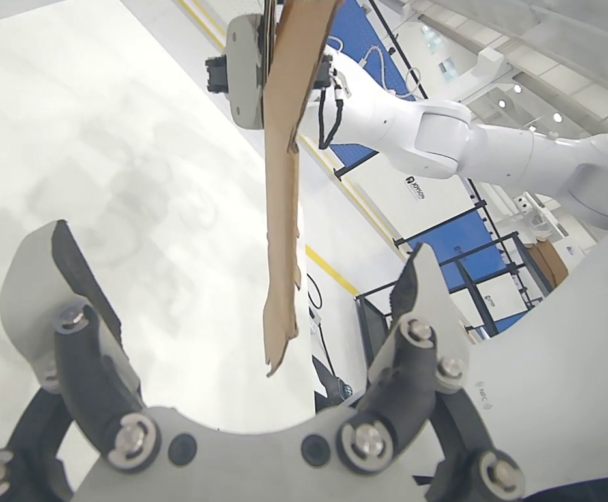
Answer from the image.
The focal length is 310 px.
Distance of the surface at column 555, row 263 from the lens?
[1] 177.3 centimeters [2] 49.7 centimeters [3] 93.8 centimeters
1
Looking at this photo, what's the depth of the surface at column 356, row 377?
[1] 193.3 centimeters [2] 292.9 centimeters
1
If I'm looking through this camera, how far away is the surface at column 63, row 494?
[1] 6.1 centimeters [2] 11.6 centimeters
1
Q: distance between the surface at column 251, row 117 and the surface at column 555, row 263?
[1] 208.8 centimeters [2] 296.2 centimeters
1
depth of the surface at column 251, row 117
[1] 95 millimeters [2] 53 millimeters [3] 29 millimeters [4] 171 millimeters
4
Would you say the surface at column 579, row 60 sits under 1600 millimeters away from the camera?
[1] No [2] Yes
1
